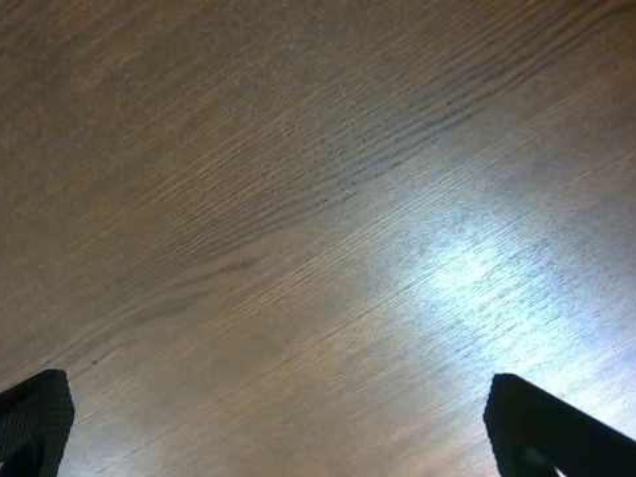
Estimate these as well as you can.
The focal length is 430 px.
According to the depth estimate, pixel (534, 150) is 0.281 m from the camera.
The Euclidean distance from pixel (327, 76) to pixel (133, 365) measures 0.219 m.
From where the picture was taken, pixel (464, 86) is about 0.258 m away.
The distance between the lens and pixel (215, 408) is 0.299 m.
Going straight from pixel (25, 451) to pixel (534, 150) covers 0.295 m.
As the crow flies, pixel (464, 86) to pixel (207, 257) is 0.183 m.
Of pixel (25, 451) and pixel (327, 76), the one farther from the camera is pixel (327, 76).
